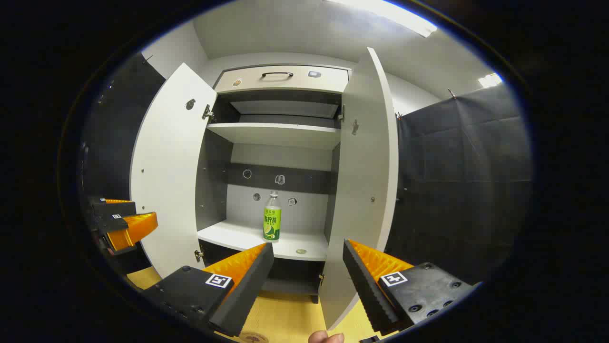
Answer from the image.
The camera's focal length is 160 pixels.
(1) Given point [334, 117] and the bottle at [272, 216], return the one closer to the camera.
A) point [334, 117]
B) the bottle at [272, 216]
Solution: B
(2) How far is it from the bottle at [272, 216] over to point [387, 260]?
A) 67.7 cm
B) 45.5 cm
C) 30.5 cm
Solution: B
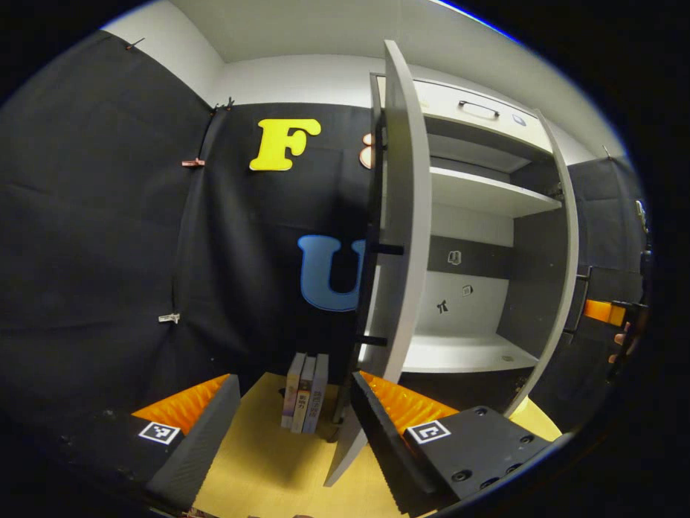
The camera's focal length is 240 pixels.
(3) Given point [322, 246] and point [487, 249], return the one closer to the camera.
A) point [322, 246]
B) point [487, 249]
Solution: B
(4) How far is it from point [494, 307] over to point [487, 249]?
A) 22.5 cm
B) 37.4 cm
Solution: A
